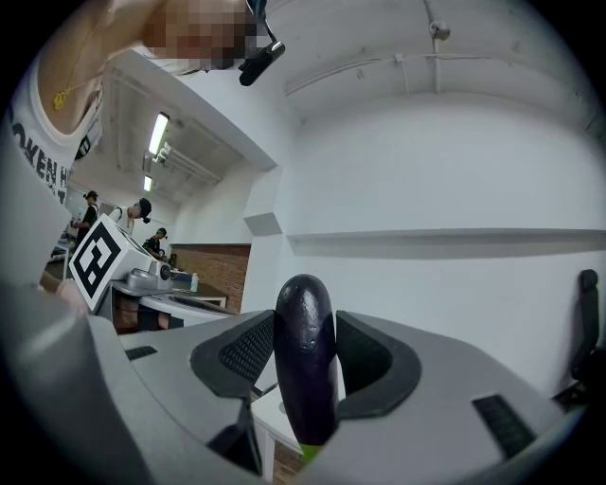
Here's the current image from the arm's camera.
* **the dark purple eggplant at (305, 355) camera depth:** 0.09 m.
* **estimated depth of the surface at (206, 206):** 2.87 m.
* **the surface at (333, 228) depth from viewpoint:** 1.04 m.
